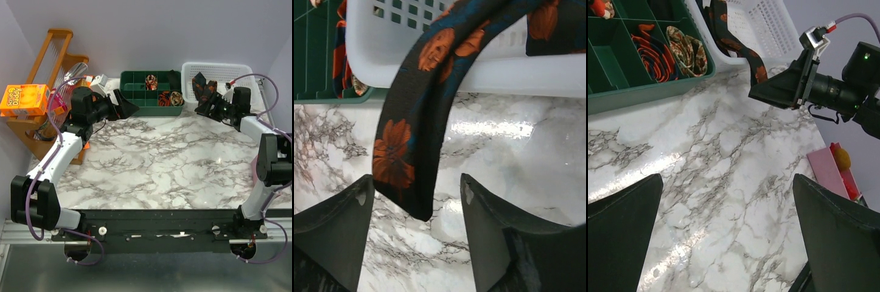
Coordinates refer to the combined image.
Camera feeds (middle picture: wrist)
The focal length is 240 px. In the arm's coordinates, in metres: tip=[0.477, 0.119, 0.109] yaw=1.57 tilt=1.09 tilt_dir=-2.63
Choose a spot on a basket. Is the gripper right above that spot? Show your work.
Basket: pixel (534, 73)
Going straight down, the gripper lands at: (488, 169)
Error right in the picture ≈ 0.078 m
Error up in the picture ≈ 0.044 m
Picture right, in the arm's axes = (cos(yaw), sin(yaw)) = (cos(1.57), sin(1.57)) = (0.001, 1.000)
Picture up, in the arm's axes = (-sin(yaw), cos(yaw)) = (-1.000, 0.001)
Move = error right × picture right + error up × picture up = 0.078 × (0.001, 1.000) + 0.044 × (-1.000, 0.001) = (-0.044, 0.078) m
Goal = tip + move = (0.477, 0.119) + (-0.044, 0.078) = (0.433, 0.197) m
Distance to move = √((-0.044)² + 0.078²) = 0.090 m
Lined up (within 0.02 m)? 0.090 ≥ 0.02, so no
